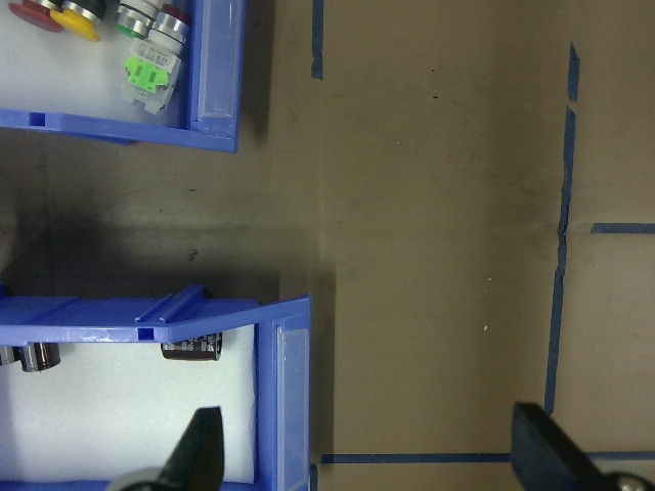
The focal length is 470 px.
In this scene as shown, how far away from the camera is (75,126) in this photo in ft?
1.035

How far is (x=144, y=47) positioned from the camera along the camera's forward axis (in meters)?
0.381

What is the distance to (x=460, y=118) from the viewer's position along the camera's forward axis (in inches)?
17.21

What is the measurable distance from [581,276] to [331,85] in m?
0.302

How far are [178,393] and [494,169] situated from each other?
1.194 ft

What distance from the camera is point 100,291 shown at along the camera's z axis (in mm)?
449

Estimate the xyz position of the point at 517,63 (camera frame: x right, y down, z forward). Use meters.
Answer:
(0.170, -0.166, 0.432)

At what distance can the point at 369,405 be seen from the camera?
0.472 m

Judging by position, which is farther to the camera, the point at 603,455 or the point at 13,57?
the point at 603,455

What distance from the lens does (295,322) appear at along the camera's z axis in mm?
391

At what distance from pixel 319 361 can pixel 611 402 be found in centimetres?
30.0

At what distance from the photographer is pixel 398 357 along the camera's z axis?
466 mm

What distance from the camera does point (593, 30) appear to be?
1.410 feet

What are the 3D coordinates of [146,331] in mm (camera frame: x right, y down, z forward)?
(-124, 59, 319)

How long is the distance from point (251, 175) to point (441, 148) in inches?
7.03
